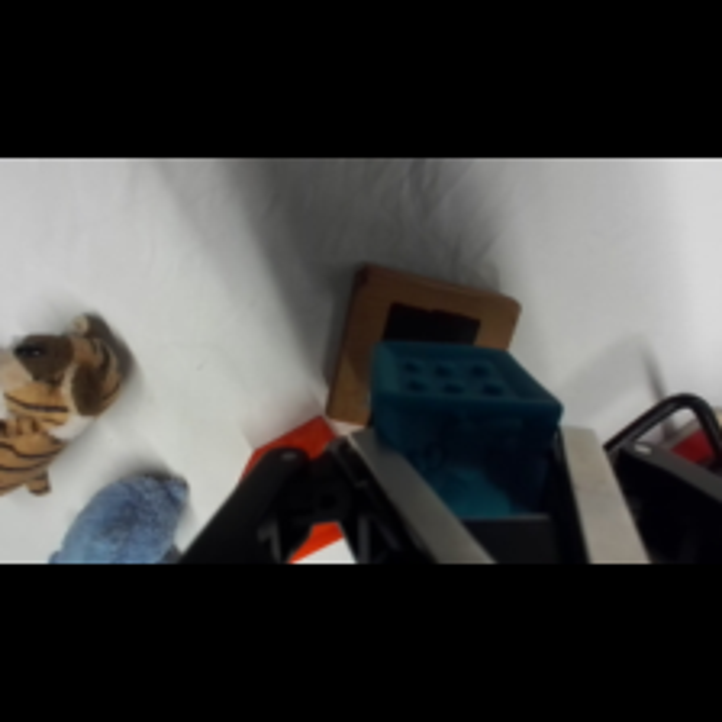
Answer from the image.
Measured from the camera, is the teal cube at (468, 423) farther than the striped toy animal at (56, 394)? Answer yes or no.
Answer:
No.
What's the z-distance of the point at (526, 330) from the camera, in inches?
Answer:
9.5 inches.
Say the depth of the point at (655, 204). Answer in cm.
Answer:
22.1 centimeters.
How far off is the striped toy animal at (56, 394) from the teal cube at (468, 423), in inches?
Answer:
8.2 inches.
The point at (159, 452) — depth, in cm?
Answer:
26.3 centimeters.
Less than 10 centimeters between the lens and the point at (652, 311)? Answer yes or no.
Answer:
No.
